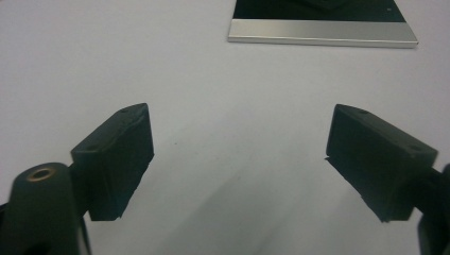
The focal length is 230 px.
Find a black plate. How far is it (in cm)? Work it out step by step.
Pixel: (322, 21)
Edge pixels: (230, 23), (407, 23)
Span in pixels = 407 - 230 = 177 px
Physical span ≈ 18.5 cm
Depth = focal length × physical span / span in pixels = 230 × 18.5 / 177 = 24.0 cm
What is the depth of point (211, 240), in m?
0.118
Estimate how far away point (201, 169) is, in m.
0.143
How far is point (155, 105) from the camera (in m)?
0.177
